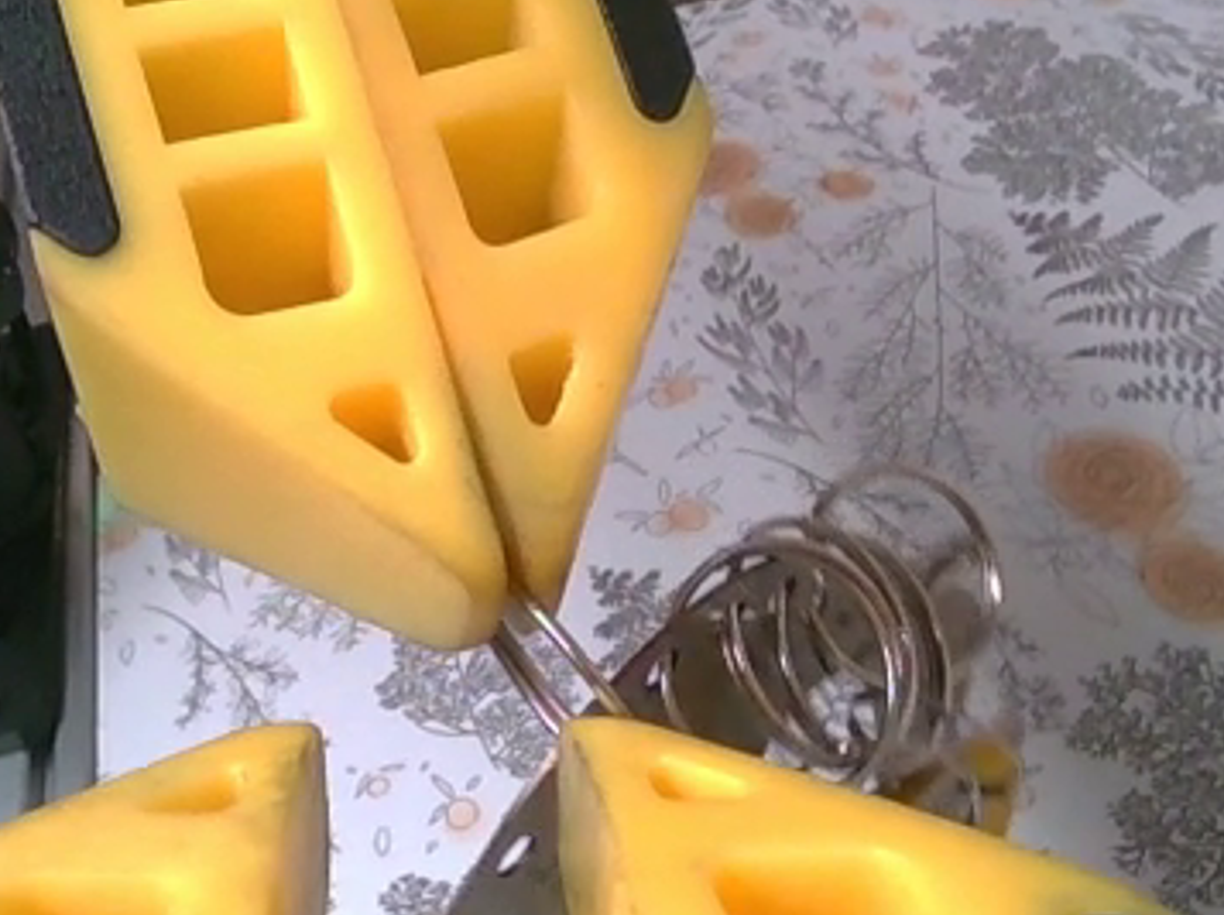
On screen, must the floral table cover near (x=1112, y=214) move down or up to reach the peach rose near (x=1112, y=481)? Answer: down
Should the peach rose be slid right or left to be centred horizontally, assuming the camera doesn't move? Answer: left
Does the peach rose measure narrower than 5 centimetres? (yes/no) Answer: yes
